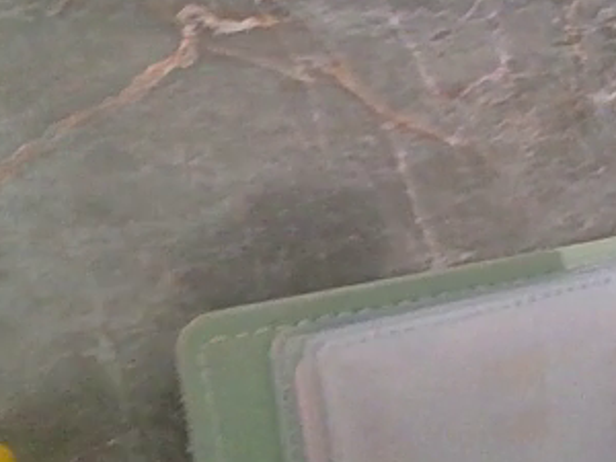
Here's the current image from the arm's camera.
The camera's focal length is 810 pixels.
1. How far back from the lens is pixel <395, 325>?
0.115m
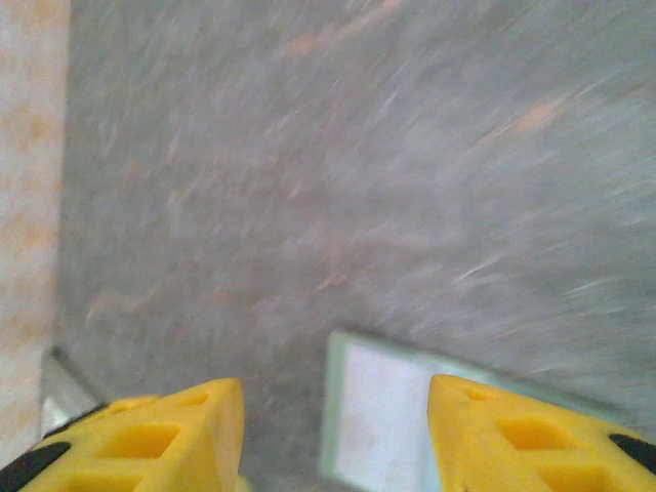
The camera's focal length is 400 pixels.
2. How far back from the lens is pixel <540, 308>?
0.198m
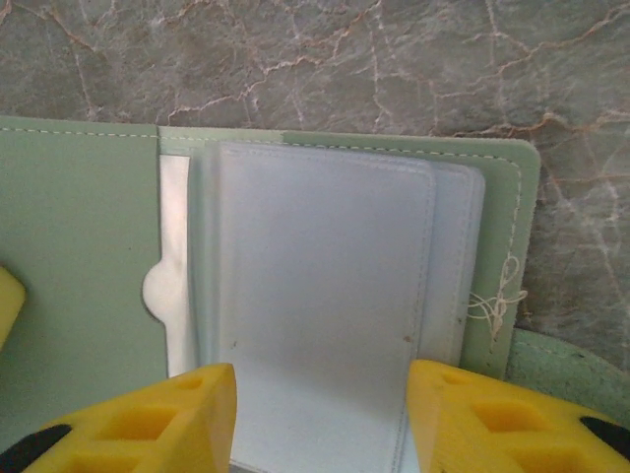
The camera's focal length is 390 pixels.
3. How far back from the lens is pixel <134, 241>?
0.122m
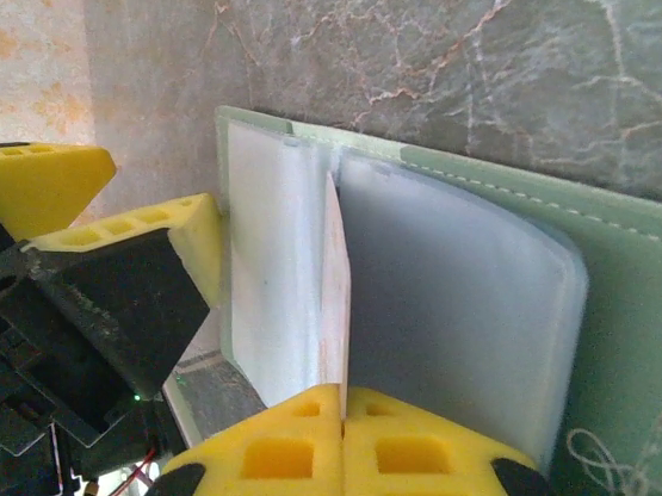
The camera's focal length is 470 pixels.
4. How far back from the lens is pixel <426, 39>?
0.087m
